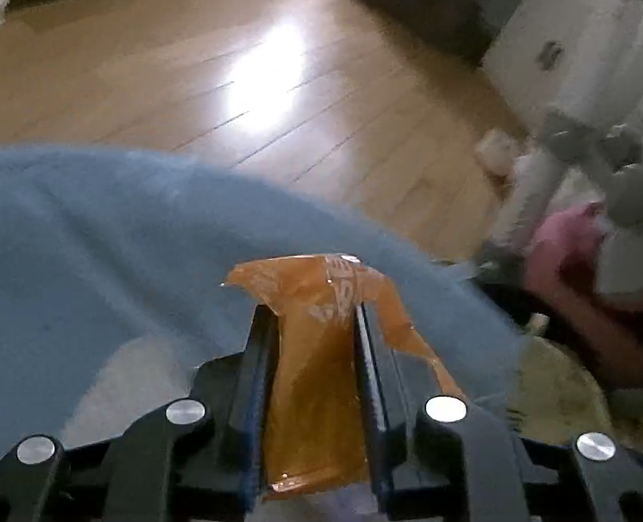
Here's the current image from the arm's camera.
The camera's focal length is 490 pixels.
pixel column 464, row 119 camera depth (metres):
2.07
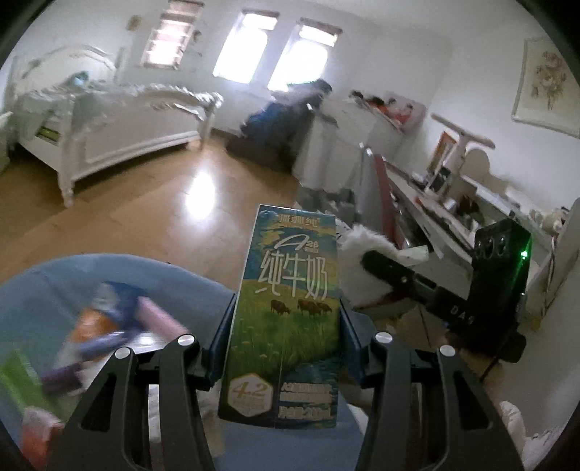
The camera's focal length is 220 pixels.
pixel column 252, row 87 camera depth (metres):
2.81
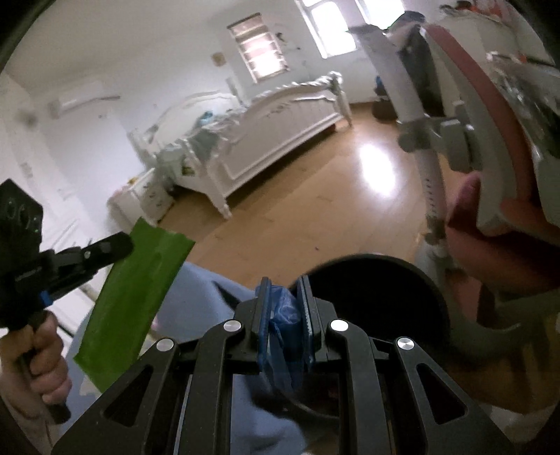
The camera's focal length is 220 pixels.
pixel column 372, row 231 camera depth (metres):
1.04
